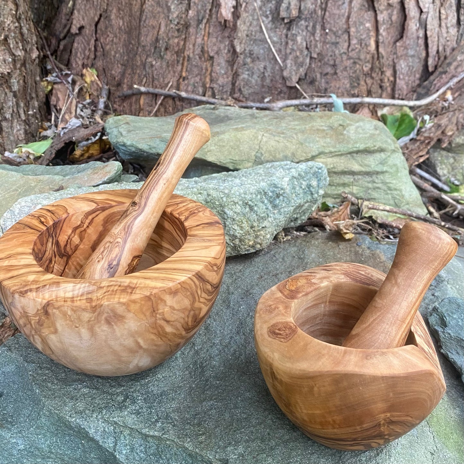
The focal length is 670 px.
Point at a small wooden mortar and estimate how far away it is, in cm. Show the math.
Pixel: (358, 372)
Edge pixels: (305, 433), (427, 225)
Size in the image = sqrt((427 - 305)**2 + (433 - 225)**2) = 241 px
Real size ~ 15.0 cm
Distance from the camera = focal length * real size / size in the image = 670 * 15.0 / 241 = 41.7 cm
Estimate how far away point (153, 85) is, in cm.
75.9
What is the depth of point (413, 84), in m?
0.759
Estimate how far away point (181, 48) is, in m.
0.736
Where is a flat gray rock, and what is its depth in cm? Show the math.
Pixel: (285, 140)
Edge pixels: (107, 124), (406, 165)
Size in the image = sqrt((406 - 107)**2 + (165 - 124)**2) = 302 px
Real size ~ 30.7 cm
Distance from the camera = focal length * real size / size in the image = 670 * 30.7 / 302 = 68.1 cm
